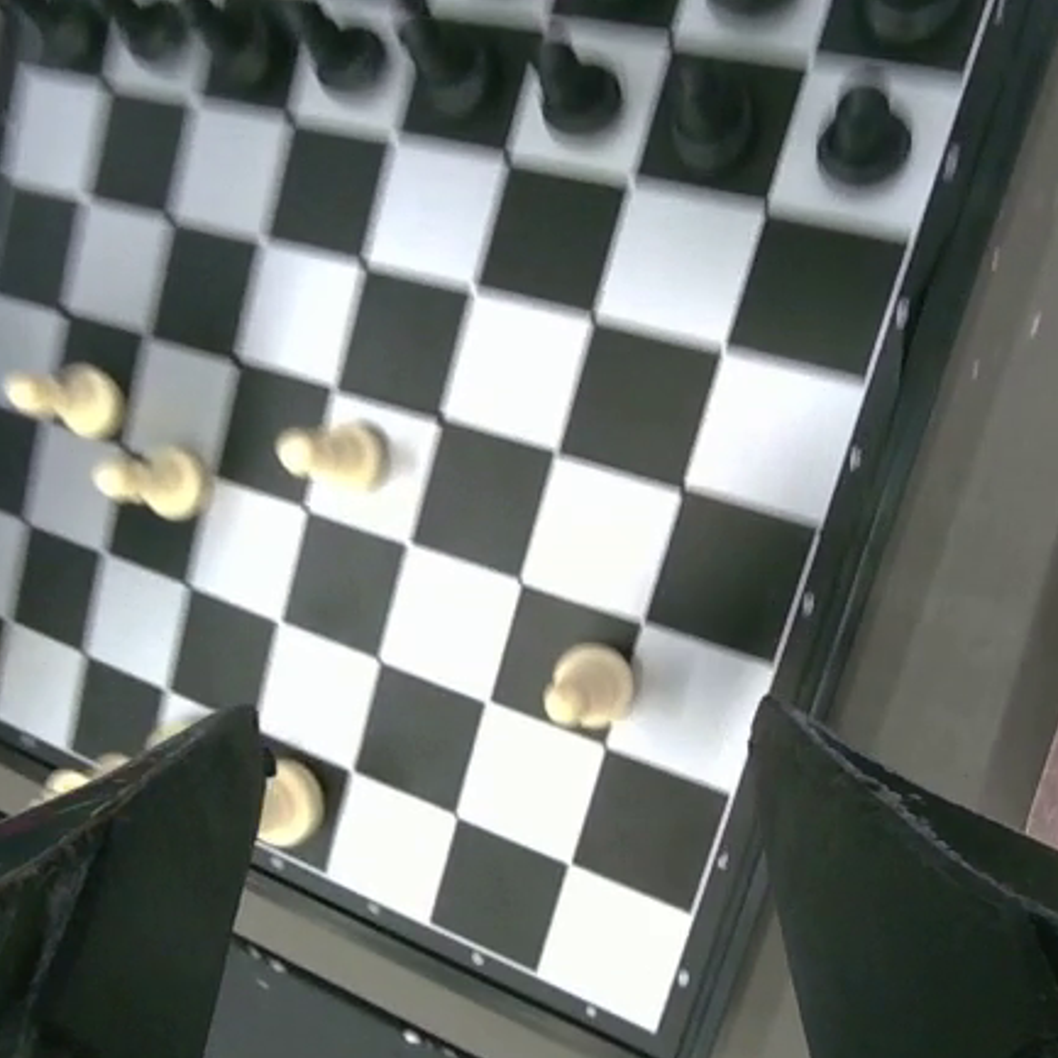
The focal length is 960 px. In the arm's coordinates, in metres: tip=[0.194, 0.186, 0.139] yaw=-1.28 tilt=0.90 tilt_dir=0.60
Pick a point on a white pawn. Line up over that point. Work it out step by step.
White pawn: pixel (167, 480)
Where the gripper would land: (660, 658)
Error right in the picture ≈ -0.148 m
Error up in the picture ≈ 0.049 m
Picture right, in the arm's axes = (cos(yaw), sin(yaw)) = (cos(-1.28), sin(-1.28)) = (0.287, -0.958)
Picture up, in the arm's axes = (-sin(yaw), cos(yaw)) = (0.958, 0.287)
Move = error right × picture right + error up × picture up = -0.148 × (0.287, -0.958) + 0.049 × (0.958, 0.287) = (0.004, 0.156) m
New position = tip + move = (0.194, 0.186) + (0.004, 0.156) = (0.198, 0.342) m
Distance to move = √(0.004² + 0.156²) = 0.156 m
Lined up before moving (within 0.02 m)? 0.156 ≥ 0.02, so no
